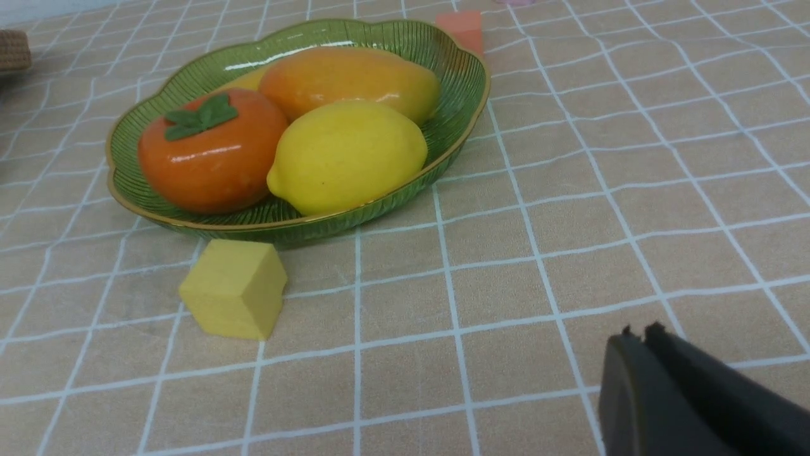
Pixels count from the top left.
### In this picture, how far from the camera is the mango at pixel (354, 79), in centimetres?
34.2 centimetres

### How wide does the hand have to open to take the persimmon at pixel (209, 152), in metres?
0.083 metres

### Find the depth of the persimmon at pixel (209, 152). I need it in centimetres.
30.9 centimetres

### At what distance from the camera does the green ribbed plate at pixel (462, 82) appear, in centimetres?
37.8 centimetres

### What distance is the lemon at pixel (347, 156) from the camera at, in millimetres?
284 millimetres

